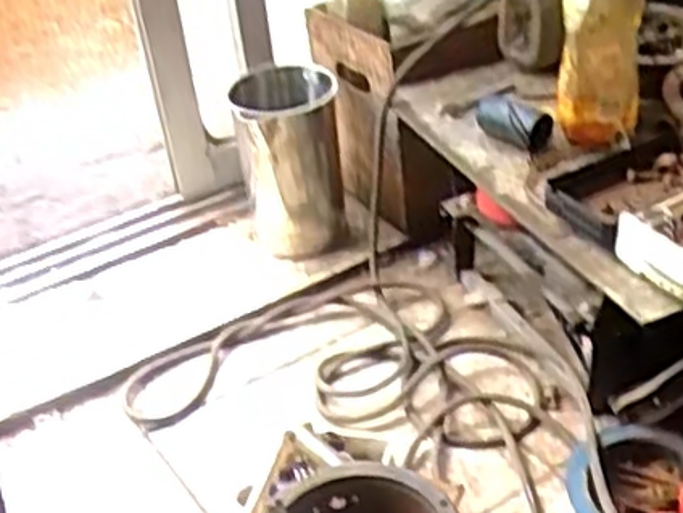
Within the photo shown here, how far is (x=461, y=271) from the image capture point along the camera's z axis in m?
1.234

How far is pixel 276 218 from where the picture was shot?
53.56 inches

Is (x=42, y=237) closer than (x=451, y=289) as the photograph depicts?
No

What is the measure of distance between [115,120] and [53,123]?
5.14 inches

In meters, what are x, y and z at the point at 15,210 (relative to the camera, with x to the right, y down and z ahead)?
(-0.443, -0.059, 1.374)

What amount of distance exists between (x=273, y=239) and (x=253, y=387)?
0.277 metres

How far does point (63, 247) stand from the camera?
1.334 m

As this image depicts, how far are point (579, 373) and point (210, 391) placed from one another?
41.6cm

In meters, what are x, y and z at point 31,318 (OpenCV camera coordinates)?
(-0.398, 0.082, 1.283)

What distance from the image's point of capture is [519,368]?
1.102 m

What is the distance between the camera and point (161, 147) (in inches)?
56.15

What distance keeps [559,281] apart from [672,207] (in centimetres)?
18.5

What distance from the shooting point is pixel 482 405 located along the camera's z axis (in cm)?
104.7

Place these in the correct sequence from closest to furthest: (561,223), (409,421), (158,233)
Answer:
(561,223)
(409,421)
(158,233)

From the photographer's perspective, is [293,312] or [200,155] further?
[200,155]

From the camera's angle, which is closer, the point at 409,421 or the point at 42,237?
the point at 409,421

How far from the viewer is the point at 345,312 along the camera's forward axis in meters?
1.207

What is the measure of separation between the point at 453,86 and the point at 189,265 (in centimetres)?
42.0

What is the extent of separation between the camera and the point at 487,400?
1.049 meters

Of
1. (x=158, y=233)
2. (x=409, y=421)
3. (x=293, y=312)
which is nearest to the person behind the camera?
(x=409, y=421)

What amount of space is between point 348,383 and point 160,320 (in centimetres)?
31.3

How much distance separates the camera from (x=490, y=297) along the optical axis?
47.15 inches

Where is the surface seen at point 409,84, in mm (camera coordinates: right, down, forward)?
(81, -199, 1181)
